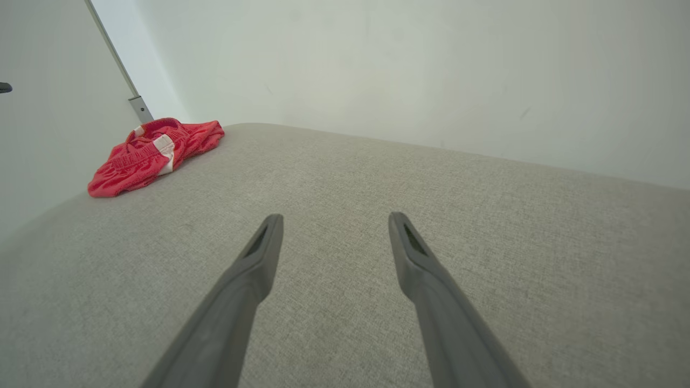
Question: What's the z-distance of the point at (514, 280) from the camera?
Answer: 14.8 cm.

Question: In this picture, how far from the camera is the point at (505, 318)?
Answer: 13.2 cm.

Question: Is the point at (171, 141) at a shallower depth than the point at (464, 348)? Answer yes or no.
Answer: No.

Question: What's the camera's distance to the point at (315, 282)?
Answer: 16.8 cm.

